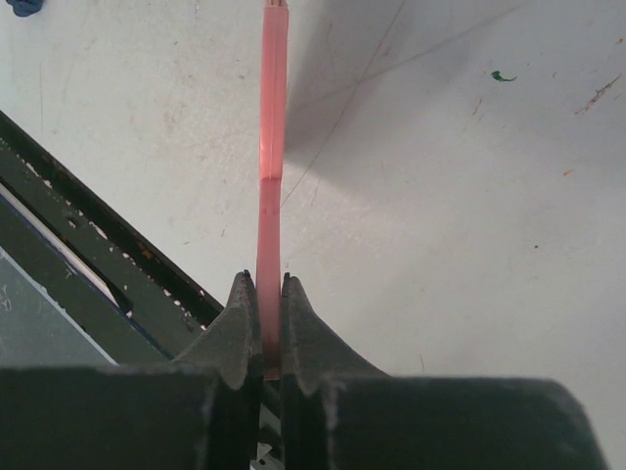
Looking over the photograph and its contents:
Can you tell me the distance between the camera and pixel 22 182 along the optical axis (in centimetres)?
40.5

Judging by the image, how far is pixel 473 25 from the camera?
0.235m

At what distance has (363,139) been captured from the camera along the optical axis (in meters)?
0.273

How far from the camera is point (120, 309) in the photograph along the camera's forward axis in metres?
0.398

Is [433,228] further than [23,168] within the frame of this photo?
No

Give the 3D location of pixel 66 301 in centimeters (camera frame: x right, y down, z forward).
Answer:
(-26.1, 7.0, 42.4)

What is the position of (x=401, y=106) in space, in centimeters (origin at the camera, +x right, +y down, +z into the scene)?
(5.3, -7.8, 25.9)

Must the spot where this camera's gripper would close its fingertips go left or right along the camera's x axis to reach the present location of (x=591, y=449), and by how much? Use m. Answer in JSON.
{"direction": "right", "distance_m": 0.035}

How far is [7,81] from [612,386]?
53.5 cm

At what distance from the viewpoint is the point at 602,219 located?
240 millimetres

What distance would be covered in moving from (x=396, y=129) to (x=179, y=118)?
165mm

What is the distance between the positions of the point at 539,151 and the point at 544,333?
0.110 meters

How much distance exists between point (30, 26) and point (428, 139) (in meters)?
0.350

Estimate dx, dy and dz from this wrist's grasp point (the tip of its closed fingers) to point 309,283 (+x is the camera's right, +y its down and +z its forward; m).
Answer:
(0.011, 0.019, 0.168)

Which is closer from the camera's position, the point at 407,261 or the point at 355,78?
the point at 355,78

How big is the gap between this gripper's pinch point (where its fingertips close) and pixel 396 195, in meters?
0.150

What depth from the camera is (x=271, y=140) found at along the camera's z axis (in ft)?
0.552

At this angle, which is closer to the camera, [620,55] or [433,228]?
[620,55]

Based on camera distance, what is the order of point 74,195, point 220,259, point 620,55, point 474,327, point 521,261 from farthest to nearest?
point 74,195, point 220,259, point 474,327, point 521,261, point 620,55

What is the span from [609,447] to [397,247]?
0.578 ft

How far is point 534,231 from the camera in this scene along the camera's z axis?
0.830ft

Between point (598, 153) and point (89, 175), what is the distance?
1.244 feet

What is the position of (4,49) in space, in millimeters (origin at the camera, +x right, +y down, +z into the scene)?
(-286, -173, 365)

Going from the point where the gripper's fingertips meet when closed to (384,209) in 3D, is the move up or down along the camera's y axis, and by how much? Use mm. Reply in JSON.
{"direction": "up", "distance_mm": 34}

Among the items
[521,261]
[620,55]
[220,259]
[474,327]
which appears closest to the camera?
[620,55]

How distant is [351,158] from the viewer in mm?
278

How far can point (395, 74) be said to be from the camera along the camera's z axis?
0.255 metres
